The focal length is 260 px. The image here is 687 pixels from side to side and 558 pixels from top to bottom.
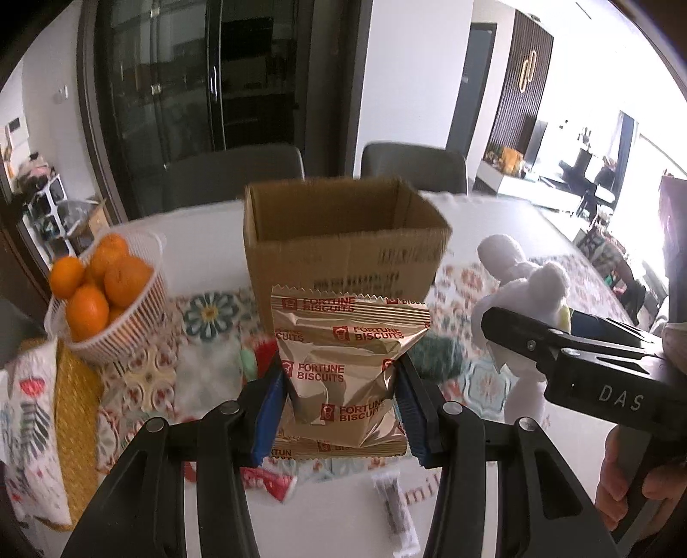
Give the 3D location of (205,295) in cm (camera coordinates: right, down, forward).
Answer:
(-21.8, 0.6, 38.9)

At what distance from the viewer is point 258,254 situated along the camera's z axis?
0.24 metres

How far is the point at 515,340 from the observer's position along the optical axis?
10.8cm

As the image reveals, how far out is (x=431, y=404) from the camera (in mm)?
77

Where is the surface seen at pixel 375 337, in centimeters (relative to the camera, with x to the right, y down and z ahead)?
(1.3, 1.7, 9.9)

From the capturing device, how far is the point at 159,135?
103.8 cm

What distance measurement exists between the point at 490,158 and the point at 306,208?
2.78m

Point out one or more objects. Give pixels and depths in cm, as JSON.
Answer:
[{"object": "plush", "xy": [523, 279], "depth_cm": 12.2}, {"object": "patterned tablecloth", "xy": [206, 317], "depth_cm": 36.1}, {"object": "red-and-white wrapper", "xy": [270, 480], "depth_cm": 21.4}, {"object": "open cardboard box", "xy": [343, 240], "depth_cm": 25.8}]

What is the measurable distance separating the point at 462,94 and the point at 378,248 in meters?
3.59

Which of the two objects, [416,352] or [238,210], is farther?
[238,210]

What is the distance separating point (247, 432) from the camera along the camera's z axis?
2.61 inches

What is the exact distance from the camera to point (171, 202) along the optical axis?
1.787 feet

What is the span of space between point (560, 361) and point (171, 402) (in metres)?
0.38

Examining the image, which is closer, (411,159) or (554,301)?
(554,301)

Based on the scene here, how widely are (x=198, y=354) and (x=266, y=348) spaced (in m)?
0.13

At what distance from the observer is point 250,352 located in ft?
0.85

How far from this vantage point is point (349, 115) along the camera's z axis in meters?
1.19

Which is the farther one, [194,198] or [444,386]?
[194,198]
